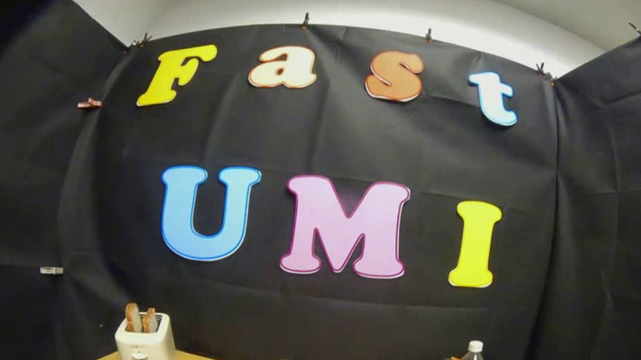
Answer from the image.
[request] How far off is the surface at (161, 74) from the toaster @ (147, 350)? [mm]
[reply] The segment joining the toaster @ (147, 350) and the surface at (161, 74) has a length of 1092 millimetres.
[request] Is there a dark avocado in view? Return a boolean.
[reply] false
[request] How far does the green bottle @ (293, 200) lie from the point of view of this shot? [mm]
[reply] I can't find the green bottle in this picture.
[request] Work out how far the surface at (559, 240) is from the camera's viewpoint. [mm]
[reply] Along the camera's viewing axis, the surface at (559, 240) is 778 millimetres out.
